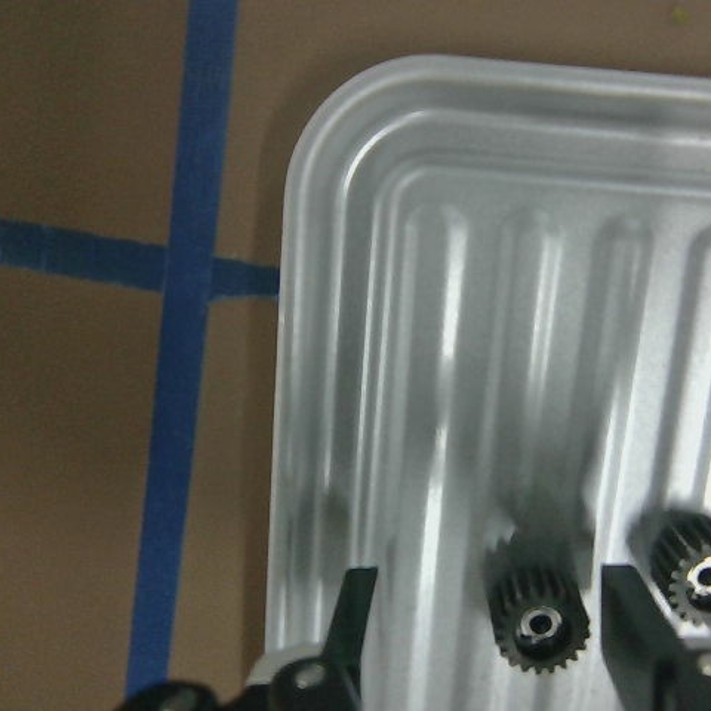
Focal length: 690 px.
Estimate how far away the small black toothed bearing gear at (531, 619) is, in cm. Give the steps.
True size ≈ 2.1 cm
Endpoints: (493, 628), (584, 609)
Apparent size = √((584 - 493)² + (628 - 609)²) = 93 px
Depth = focal length × true size / apparent size = 690 × 2.1 / 93 = 15.6 cm
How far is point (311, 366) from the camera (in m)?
0.147
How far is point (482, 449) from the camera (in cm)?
15.6
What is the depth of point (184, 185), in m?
0.145
